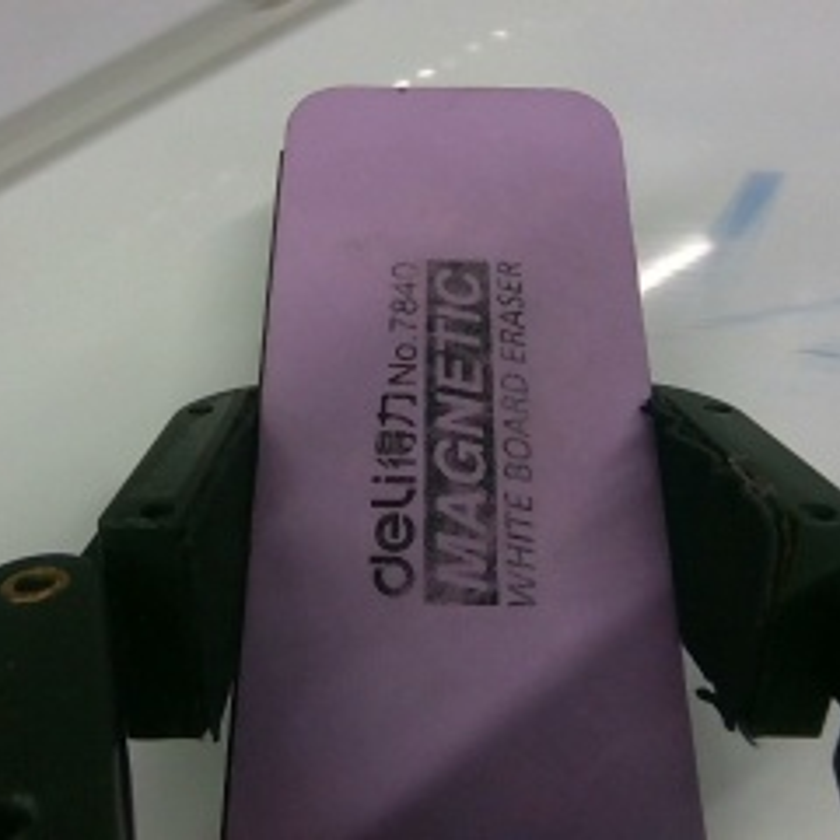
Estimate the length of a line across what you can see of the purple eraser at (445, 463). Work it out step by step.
Physical span ≈ 4.4 cm
Edges: (260, 463), (652, 463)
Span in pixels = 652 − 260 = 392 px
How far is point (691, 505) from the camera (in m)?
0.08
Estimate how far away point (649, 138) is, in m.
0.15
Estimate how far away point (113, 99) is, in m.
0.17
